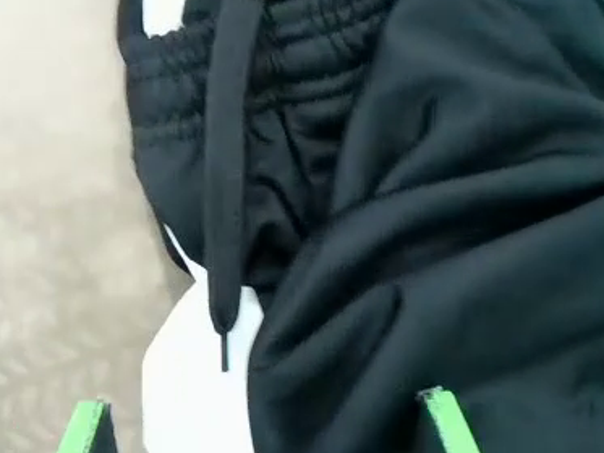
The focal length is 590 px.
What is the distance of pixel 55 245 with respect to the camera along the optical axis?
0.264m

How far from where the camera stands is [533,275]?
5.81 inches

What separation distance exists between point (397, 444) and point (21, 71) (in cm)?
24.4

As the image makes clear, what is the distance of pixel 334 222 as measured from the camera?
15.8cm

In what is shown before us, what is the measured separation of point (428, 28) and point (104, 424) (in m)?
0.132

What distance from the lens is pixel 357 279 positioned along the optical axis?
152mm

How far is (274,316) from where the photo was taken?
15.9cm

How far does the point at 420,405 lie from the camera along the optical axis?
0.139 metres

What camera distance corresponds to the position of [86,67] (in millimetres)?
269

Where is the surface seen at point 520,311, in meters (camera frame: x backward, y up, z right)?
(-0.150, -0.023, 0.059)

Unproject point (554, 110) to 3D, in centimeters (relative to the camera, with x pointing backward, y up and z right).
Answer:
(-15.2, 3.2, 7.1)

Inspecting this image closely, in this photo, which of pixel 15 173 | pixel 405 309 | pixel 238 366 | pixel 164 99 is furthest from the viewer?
pixel 15 173

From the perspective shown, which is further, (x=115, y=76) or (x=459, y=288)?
(x=115, y=76)

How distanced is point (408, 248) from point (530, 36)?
7.1cm

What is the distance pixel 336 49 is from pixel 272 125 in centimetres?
3.0

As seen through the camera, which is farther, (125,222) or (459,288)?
(125,222)

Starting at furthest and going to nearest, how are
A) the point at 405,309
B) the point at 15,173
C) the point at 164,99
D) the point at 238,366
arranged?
the point at 15,173, the point at 238,366, the point at 164,99, the point at 405,309

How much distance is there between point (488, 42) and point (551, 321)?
0.079 meters

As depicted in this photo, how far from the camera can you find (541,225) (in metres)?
0.148

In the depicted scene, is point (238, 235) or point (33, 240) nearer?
point (238, 235)

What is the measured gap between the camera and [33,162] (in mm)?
263

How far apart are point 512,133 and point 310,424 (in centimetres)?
9.4

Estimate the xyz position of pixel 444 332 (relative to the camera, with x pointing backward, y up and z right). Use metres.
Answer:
(-0.140, -0.026, 0.035)
